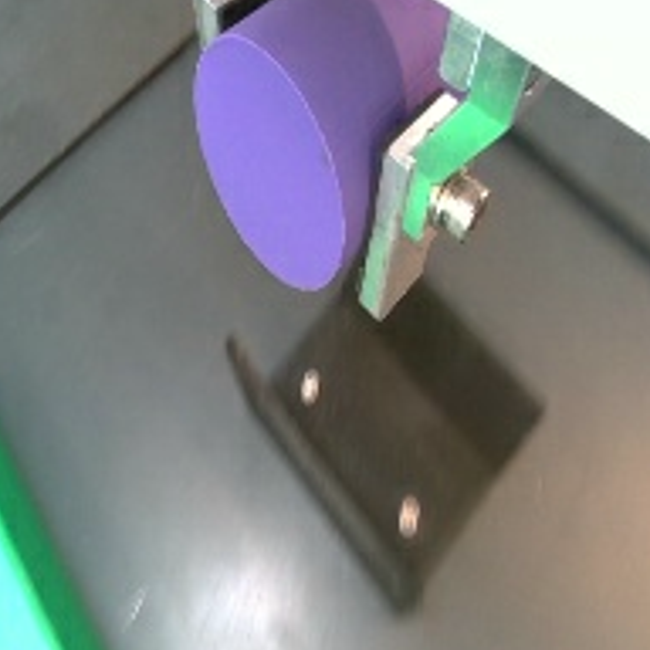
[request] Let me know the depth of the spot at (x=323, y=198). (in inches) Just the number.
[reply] 4.5
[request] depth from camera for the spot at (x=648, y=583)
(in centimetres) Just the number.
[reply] 28.2
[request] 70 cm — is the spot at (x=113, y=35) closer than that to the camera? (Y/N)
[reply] Y.
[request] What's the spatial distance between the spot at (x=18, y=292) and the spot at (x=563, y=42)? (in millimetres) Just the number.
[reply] 364
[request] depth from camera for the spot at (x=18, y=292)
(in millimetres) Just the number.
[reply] 345
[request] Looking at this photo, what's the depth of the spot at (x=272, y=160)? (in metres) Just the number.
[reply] 0.123
